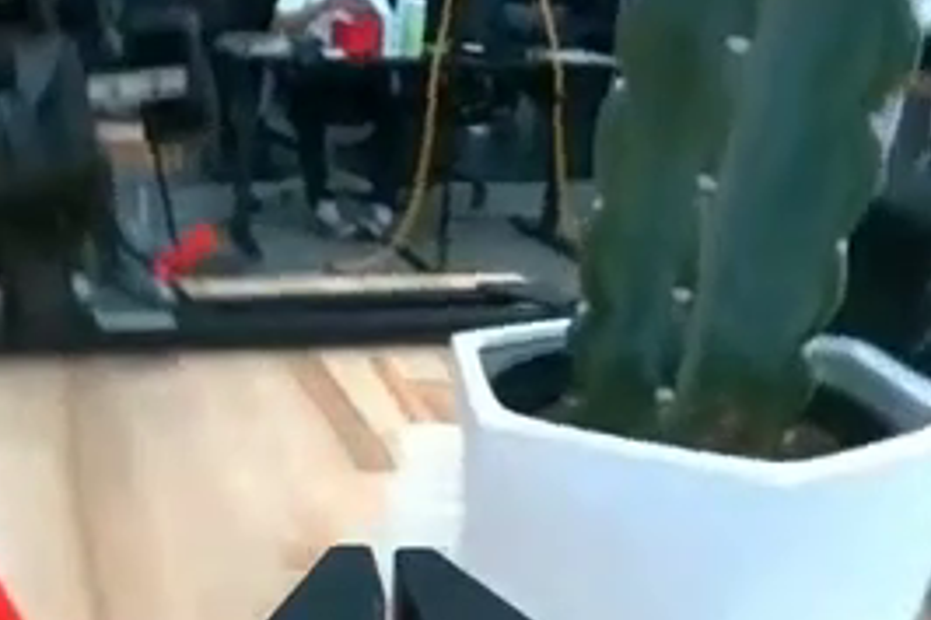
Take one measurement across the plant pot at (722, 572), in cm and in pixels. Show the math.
Physical size: about 14.0 cm
Edge pixels: (457, 346), (917, 615)
Size in the image = sqrt((917 - 457)^2 + (615 - 346)^2) = 533 px
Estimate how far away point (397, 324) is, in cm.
80.7
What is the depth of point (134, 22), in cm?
56.0
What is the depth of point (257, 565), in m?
0.50
